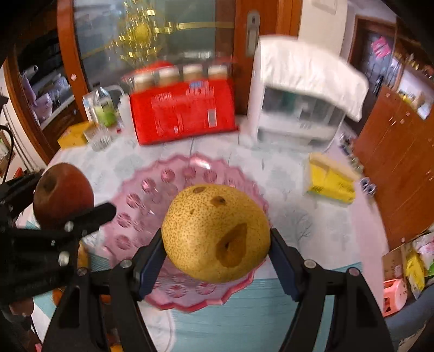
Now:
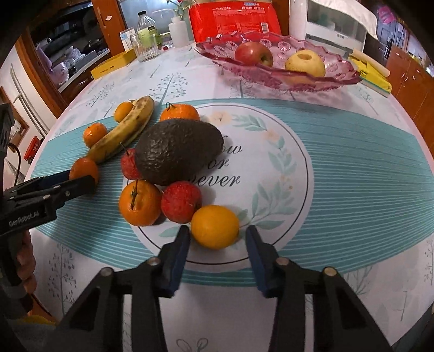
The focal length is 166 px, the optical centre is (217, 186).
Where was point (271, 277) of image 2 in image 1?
on the gripper
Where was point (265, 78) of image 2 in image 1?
hidden
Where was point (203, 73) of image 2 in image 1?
hidden
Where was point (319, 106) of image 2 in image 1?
hidden
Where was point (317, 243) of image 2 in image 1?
out of view
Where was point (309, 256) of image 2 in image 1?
out of view
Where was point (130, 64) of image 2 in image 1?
[88, 145]
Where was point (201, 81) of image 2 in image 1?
hidden
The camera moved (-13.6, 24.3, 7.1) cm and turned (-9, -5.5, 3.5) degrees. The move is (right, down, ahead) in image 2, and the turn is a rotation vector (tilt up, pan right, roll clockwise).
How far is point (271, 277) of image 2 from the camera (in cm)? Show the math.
Match in image 1: it moves with the camera, so can't triangulate
Depth by eye ≈ 7.0 cm
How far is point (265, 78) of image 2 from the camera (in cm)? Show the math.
Match in image 1: hidden, so can't triangulate
Depth by eye ≈ 15.9 cm
